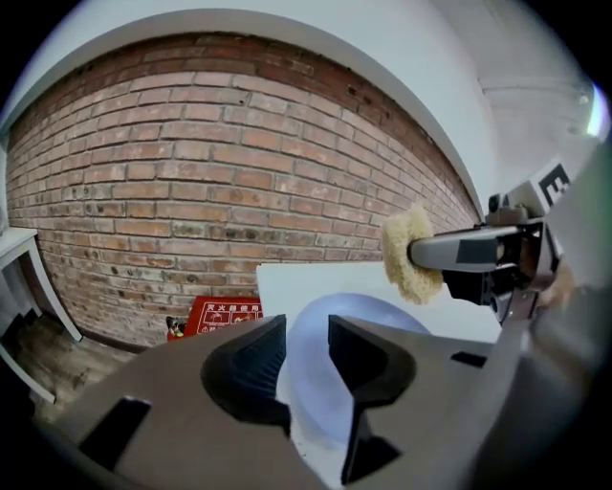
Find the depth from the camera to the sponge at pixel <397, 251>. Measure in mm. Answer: 124 millimeters.
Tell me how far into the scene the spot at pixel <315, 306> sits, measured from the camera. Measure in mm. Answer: I'd estimate 230 millimeters.
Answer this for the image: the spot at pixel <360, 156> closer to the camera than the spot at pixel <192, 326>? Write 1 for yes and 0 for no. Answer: 0
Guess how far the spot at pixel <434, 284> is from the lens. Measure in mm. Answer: It's about 111 millimeters away.
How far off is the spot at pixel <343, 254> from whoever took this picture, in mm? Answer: 631 millimeters from the camera.
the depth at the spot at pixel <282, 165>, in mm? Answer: Approximately 411 millimeters.
